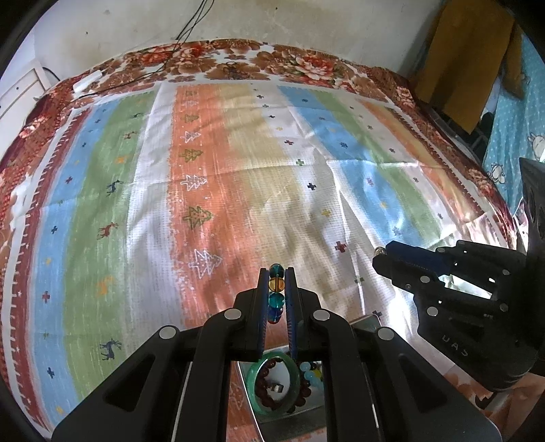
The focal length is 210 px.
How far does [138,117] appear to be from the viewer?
0.368 meters

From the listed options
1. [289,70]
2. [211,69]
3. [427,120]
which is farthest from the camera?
[427,120]

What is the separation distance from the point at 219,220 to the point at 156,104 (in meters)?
0.398

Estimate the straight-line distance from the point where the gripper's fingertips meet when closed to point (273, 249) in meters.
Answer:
0.140

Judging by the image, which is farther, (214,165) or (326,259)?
(214,165)

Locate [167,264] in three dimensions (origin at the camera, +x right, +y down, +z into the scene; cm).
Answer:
(-13.1, 4.9, 22.6)

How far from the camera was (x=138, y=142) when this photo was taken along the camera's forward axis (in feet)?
1.071

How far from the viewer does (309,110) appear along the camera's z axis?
50.4 cm

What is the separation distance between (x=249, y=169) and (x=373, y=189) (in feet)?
0.790

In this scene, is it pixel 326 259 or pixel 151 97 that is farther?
pixel 151 97

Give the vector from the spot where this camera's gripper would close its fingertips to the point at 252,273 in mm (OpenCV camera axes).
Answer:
(-28, 25, 115)

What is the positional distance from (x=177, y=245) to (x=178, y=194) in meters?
0.085

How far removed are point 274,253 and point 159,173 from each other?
0.227 m

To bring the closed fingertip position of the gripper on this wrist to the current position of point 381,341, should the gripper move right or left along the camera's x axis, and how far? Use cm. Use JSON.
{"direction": "right", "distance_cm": 3.7}

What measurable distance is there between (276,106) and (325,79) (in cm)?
41.9

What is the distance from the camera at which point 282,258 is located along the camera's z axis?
26.5 centimetres

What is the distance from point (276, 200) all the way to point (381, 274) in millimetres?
203

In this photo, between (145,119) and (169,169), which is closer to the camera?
(169,169)

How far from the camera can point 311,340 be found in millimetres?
67

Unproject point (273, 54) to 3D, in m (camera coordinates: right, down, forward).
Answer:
(-0.013, -0.704, 0.653)

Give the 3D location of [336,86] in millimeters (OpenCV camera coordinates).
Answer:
(244, -563, 693)

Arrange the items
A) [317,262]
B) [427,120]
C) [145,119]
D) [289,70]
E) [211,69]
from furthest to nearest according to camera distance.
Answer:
[427,120] → [289,70] → [211,69] → [145,119] → [317,262]

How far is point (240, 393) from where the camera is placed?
0.166 m

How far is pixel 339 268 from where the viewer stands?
0.889 ft

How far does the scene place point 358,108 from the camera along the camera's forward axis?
619mm

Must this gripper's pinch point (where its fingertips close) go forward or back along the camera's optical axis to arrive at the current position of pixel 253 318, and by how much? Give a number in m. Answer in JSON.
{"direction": "back", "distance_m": 0.053}

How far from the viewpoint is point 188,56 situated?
0.565 m
